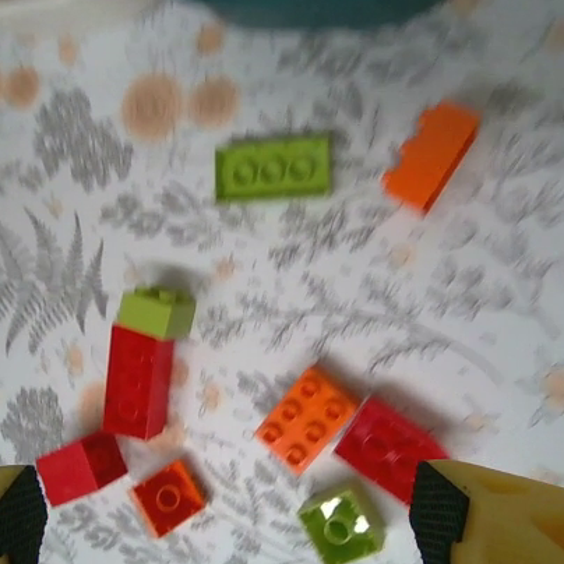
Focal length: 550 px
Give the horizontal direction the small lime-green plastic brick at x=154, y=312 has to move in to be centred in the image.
Right

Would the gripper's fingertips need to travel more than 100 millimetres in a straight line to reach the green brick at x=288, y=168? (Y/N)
Y

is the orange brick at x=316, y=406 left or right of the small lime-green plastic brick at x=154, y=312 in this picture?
Right

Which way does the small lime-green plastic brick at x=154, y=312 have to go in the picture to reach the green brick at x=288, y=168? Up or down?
Up

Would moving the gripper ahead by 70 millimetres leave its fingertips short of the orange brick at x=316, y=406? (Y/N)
Y

